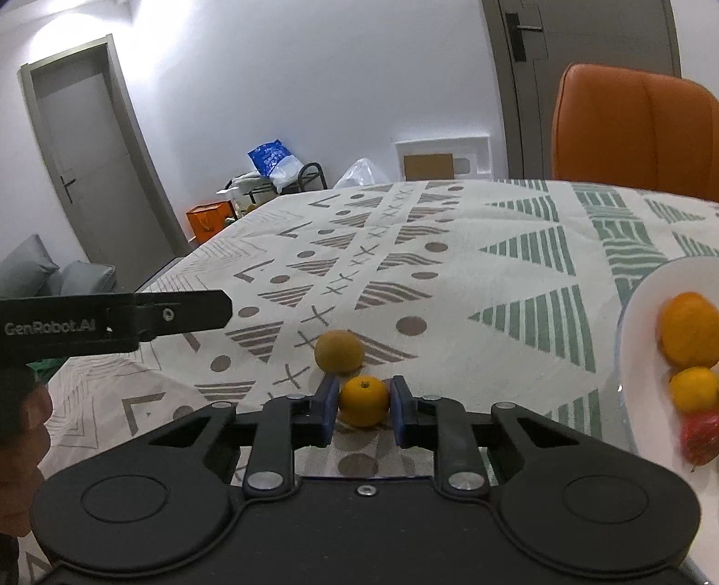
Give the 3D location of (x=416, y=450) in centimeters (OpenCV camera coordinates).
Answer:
(2.5, 7.2, 14.2)

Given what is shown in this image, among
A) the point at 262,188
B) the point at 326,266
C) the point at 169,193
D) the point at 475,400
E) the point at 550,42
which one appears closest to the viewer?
the point at 475,400

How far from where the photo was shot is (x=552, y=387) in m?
0.14

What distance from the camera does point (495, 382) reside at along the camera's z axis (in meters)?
0.16

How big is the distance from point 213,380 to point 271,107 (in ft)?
6.26

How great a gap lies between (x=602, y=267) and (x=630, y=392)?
14.0cm

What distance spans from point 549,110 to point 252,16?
1602mm

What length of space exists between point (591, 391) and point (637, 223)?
0.663 ft

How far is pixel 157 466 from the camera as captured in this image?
0.05 meters

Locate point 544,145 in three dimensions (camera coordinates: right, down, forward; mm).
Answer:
(813, -655, 1259)

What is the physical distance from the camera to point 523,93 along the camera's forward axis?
1165mm

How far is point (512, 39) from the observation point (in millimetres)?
1034

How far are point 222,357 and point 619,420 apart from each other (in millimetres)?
247

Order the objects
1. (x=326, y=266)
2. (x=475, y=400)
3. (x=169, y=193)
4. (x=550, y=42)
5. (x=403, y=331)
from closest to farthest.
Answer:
(x=475, y=400), (x=403, y=331), (x=326, y=266), (x=550, y=42), (x=169, y=193)

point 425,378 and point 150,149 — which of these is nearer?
point 425,378

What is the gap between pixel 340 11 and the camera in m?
1.23

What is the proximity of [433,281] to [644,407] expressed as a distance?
6.36 inches

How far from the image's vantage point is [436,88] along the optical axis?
132.9 cm

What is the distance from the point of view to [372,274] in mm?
259

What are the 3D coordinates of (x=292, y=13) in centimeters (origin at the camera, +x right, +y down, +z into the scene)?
(-35.2, -143.4, 130.2)

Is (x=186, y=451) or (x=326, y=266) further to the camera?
(x=326, y=266)

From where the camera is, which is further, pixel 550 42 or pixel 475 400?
pixel 550 42

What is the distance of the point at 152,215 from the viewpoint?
234.6 cm
